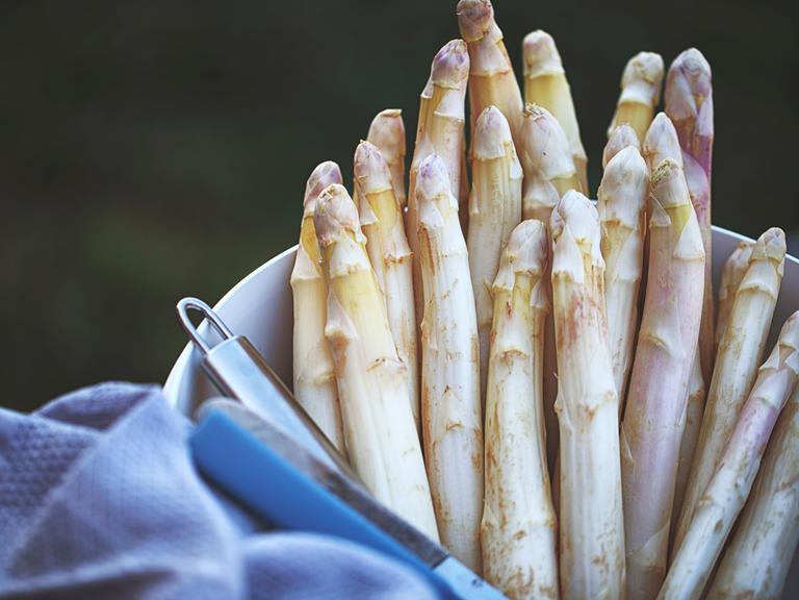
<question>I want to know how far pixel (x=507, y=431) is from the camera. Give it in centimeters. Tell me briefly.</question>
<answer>44.4 cm.</answer>
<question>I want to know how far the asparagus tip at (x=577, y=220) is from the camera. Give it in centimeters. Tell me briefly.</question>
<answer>44.7 cm.</answer>
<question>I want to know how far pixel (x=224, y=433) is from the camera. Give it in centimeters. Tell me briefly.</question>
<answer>36.1 cm.</answer>
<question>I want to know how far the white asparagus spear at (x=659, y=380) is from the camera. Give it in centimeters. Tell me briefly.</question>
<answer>45.2 cm.</answer>
